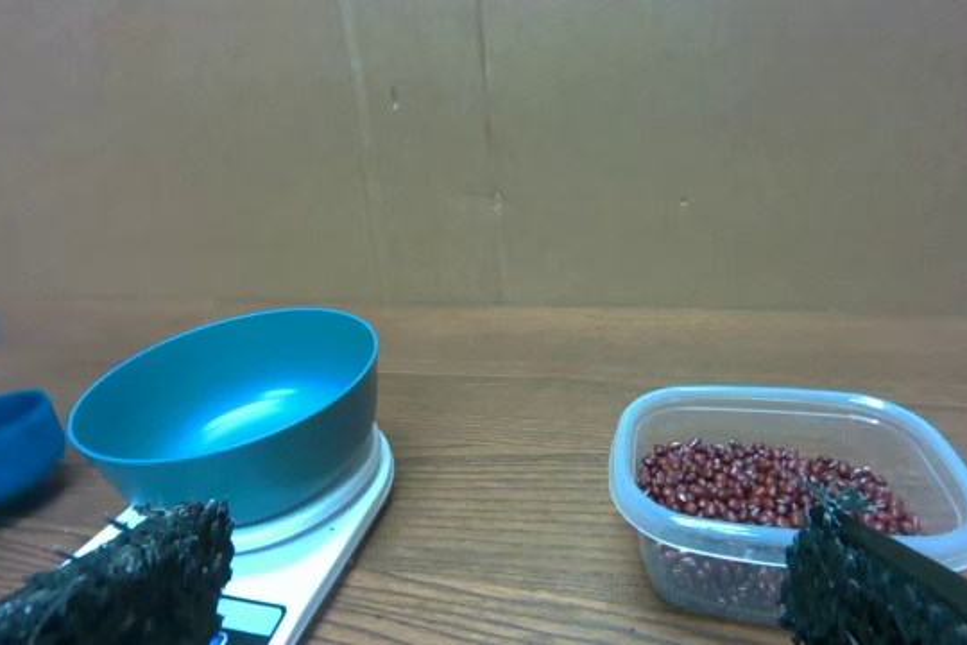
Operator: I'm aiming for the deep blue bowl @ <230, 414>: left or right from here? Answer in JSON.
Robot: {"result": "left"}
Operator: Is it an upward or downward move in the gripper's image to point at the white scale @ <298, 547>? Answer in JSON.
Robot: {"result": "down"}
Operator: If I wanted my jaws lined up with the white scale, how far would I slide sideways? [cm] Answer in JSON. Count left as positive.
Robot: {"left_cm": 12.1}
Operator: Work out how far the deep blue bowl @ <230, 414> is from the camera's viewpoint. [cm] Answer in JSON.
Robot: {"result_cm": 40.2}
